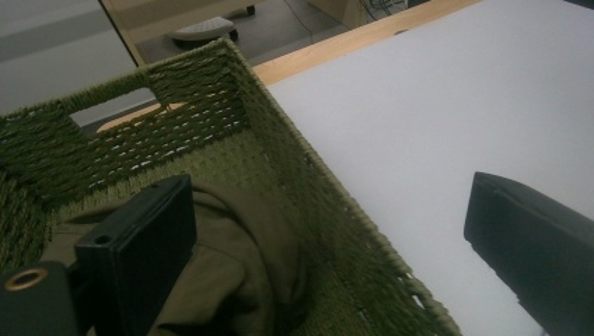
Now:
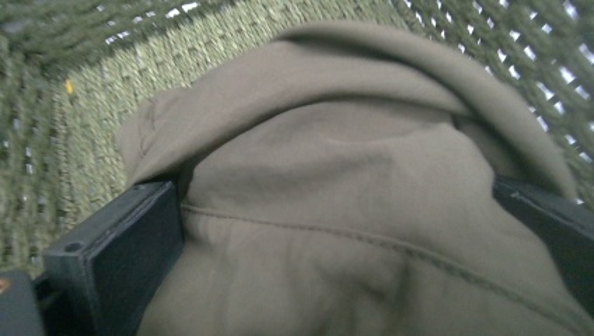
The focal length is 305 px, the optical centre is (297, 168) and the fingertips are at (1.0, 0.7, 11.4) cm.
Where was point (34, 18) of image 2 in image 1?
[47, 177]
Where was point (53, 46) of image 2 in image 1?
[54, 191]
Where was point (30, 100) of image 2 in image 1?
[31, 225]
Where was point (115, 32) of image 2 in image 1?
[96, 180]
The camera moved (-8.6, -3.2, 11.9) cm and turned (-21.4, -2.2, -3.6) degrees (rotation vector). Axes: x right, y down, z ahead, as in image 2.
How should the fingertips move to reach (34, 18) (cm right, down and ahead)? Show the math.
Match in image 1: (47, 177)
Lens distortion: small
With the camera's turn undone = (47, 177) rotated by (21.4, 2.2, 3.6) degrees = (53, 44)
Disparity in y = 44 − 18 = 26 px
Pixels from centre = 44 − 168 = -124 px
Depth = (focal length × move down − pixels from centre × move ahead) ÷ disparity = (305 × (-3.2) − (-124) × 11.9) ÷ 26 = (-976 − (-1475.6)) ÷ 26 = 499.6 ÷ 26 = 19.2 cm
Right of the camera ≈ -16.7 cm
Down from the camera ≈ -9.5 cm
From the fingertips = (right, down, depth) − fingertips = (-16.7, -9.5, 19.2) − (1.0, 0.7, 11.4) = (-17.7, -10.2, 7.8) cm
Is that point where the fingertips would close? no
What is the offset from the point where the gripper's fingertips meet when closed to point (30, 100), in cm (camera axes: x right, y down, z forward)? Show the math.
Match in image 1: (31, 225)
Lens distortion: small, but the parallax is too slight for a reliable depth
Estimated depth ≈ 19.4 cm
Right of the camera ≈ -17.2 cm
Down from the camera ≈ -4.4 cm
From the fingertips = (right, down, depth) − fingertips = (-17.2, -4.4, 19.4) − (1.0, 0.7, 11.4) = (-18.2, -5.1, 8.0) cm
Is that point where the fingertips would close? no
